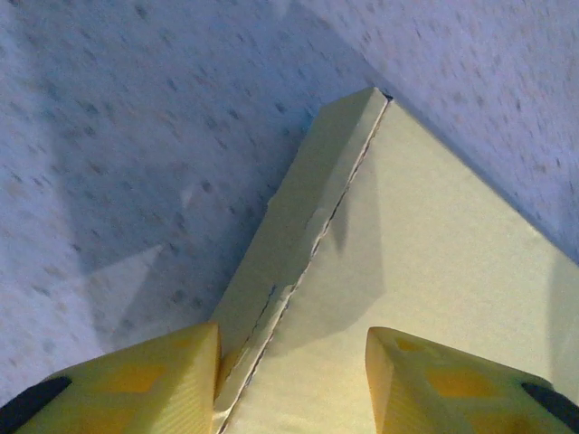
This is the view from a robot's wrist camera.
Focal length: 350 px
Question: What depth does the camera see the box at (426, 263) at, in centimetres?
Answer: 11.0

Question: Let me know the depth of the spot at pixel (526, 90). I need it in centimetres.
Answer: 18.3

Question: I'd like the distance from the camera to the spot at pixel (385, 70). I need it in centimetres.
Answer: 14.9

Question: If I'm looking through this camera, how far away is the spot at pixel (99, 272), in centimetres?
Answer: 11.2

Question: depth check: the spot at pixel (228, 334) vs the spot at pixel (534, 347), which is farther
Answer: spot at pixel (534, 347)

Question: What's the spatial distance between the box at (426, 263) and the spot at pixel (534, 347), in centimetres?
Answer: 7.9

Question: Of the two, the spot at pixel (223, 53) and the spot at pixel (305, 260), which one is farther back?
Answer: spot at pixel (223, 53)

